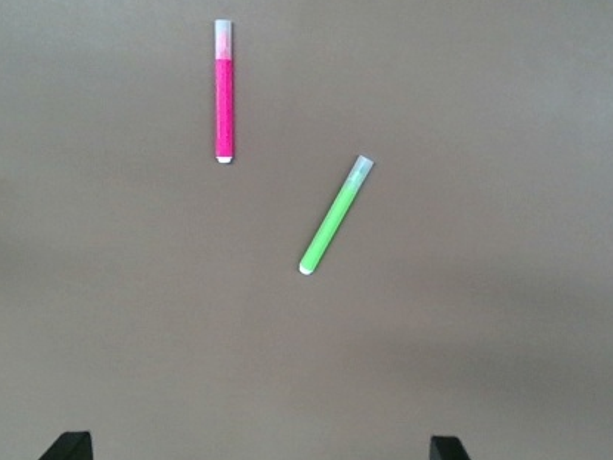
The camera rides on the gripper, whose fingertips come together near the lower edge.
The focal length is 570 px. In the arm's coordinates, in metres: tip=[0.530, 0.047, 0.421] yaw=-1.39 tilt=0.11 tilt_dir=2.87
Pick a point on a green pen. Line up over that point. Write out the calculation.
Green pen: pixel (333, 221)
Going straight down, the gripper lands at: (311, 209)
Offset right in the picture ≈ 0.022 m
Offset up in the picture ≈ -0.011 m
Picture right, in the arm's axes = (cos(yaw), sin(yaw)) = (cos(-1.39), sin(-1.39)) = (0.180, -0.984)
Picture up, in the arm's axes = (-sin(yaw), cos(yaw)) = (0.984, 0.180)
Move = offset right * picture right + offset up * picture up = 0.022 * (0.180, -0.984) + (-0.011) * (0.984, 0.180) = (-0.007, -0.024) m
Goal = tip + move = (0.530, 0.047) + (-0.007, -0.024) = (0.523, 0.023) m
Length of the move = sqrt((-0.007)^2 + (-0.024)^2) = 0.025 m
Lined up to begin with (within 0.02 m)? 0.025 >= 0.02, so no
